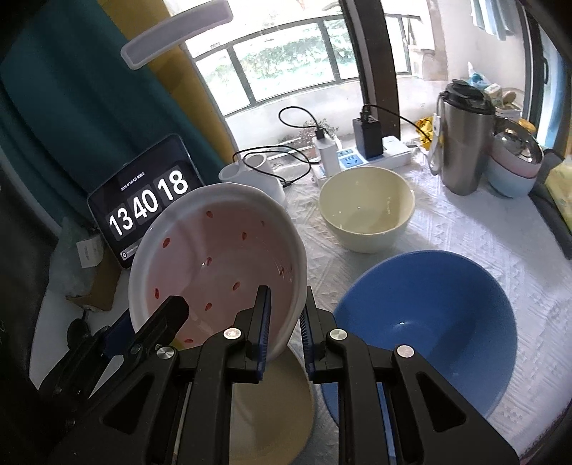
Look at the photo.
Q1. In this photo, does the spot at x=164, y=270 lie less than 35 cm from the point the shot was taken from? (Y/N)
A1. Y

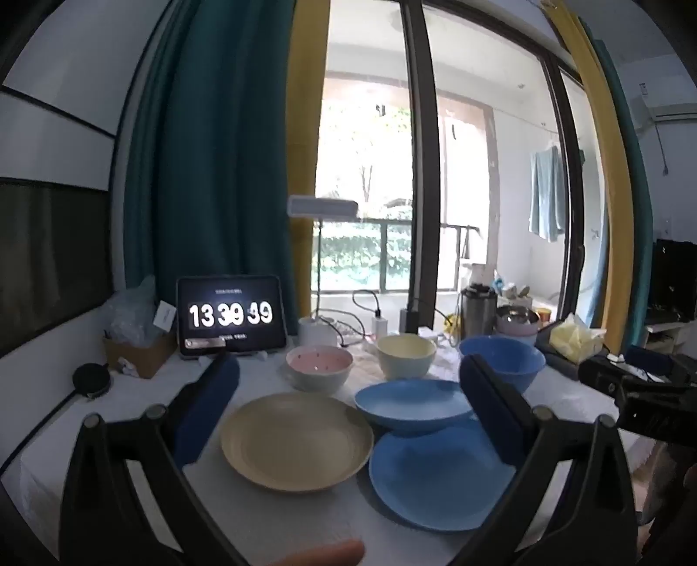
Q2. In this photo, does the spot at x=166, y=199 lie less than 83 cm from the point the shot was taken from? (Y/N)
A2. Y

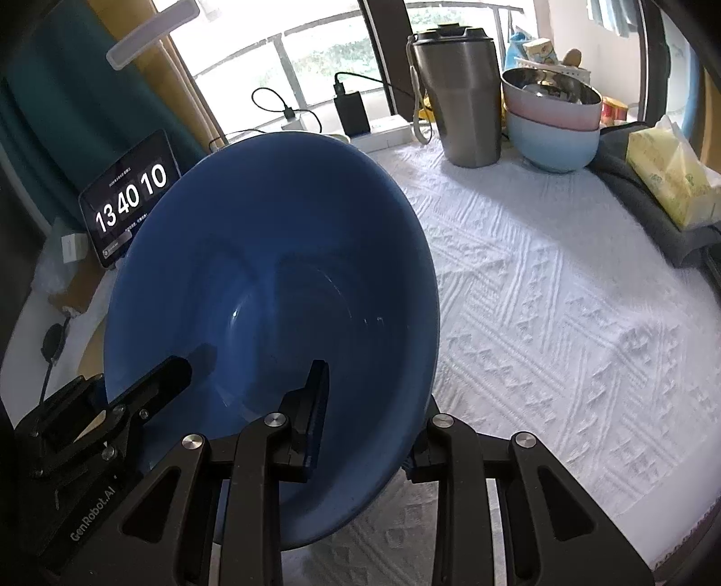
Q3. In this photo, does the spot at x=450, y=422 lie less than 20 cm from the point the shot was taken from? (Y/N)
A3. Y

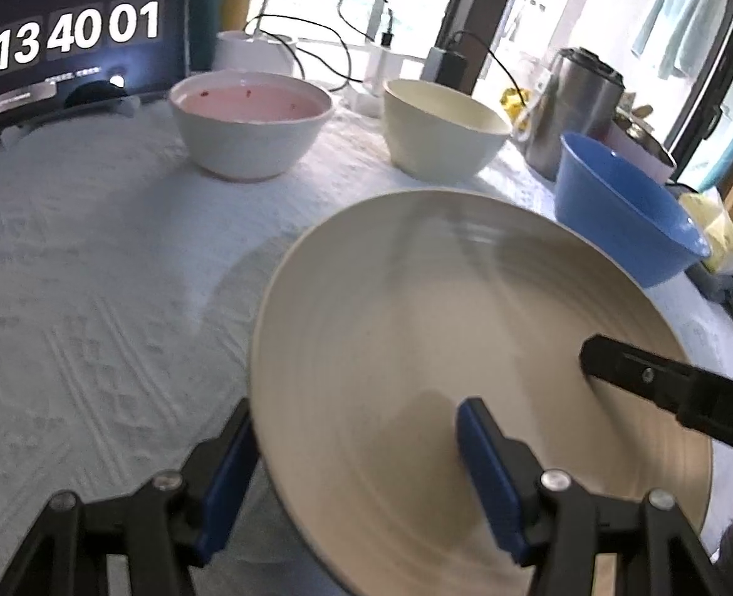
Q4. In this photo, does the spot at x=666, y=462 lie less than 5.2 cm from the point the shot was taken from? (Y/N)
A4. N

